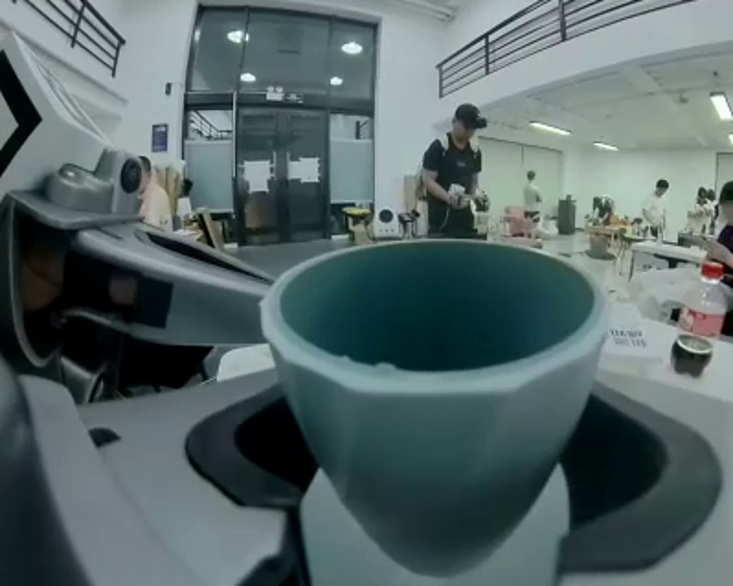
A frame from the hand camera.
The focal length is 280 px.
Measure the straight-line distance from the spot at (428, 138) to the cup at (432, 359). 6.03 meters
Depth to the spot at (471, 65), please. 3.61 meters
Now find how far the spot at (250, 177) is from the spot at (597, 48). 5.58 meters
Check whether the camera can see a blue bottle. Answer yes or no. no
